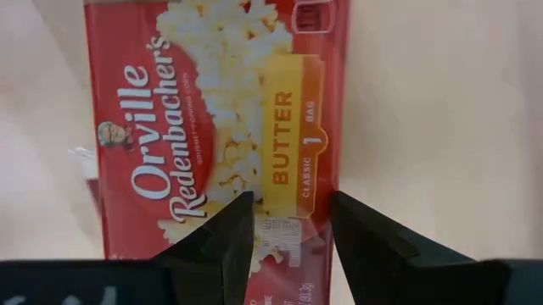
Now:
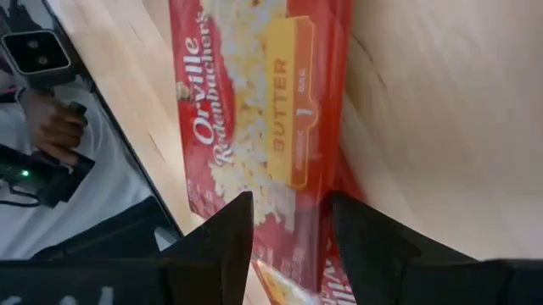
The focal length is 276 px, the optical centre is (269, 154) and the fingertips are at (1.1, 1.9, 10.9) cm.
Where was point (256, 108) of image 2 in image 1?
[249, 142]
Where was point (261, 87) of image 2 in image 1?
[255, 120]
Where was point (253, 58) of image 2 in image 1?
[246, 91]
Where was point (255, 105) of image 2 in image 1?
[247, 140]
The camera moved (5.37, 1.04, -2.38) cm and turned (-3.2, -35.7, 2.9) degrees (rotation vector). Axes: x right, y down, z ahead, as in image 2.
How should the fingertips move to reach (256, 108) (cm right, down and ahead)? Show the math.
In image 1: (249, 142)
Lens distortion: small
Without the rotation = (249, 142) rotated by (3.2, 35.7, -2.9) degrees = (438, 119)
Parallax in x = 438 - 256 = 182 px
Pixels from centre = 438 - 269 = 169 px
Depth = (focal length * move right - pixels from centre * move ahead) / parallax = (276 * 5.37 - 169 * (-2.38)) / 182 = (1482.12 - (-402.22)) / 182 = 1884.34 / 182 = 10.4 cm
Right of the camera = (x - centre x) * depth / focal length = (256 - 269) * 10.4 / 276 = -0.5 cm
Down from the camera = (y - centre y) * depth / focal length = (108 - 154) * 10.4 / 276 = -1.7 cm
From the fingertips = (right, down, depth) - fingertips = (-0.5, -1.7, 10.4) - (1.1, 1.9, 10.9) = (-1.6, -3.6, -0.5) cm
Between the fingers? no
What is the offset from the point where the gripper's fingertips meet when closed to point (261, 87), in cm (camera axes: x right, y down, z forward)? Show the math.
In image 1: (255, 120)
Lens distortion: small
Without the rotation = (255, 120) rotated by (3.2, 35.7, -2.9) degrees = (445, 92)
Parallax in x = 445 - 261 = 184 px
Pixels from centre = 445 - 269 = 176 px
Depth = (focal length * move right - pixels from centre * move ahead) / parallax = (276 * 5.37 - 176 * (-2.38)) / 184 = (1482.12 - (-418.88)) / 184 = 1901 / 184 = 10.3 cm
Right of the camera = (x - centre x) * depth / focal length = (261 - 269) * 10.3 / 276 = -0.3 cm
Down from the camera = (y - centre y) * depth / focal length = (87 - 154) * 10.3 / 276 = -2.5 cm
From the fingertips = (right, down, depth) - fingertips = (-0.3, -2.5, 10.3) - (1.1, 1.9, 10.9) = (-1.4, -4.4, -0.6) cm
Between the fingers? no
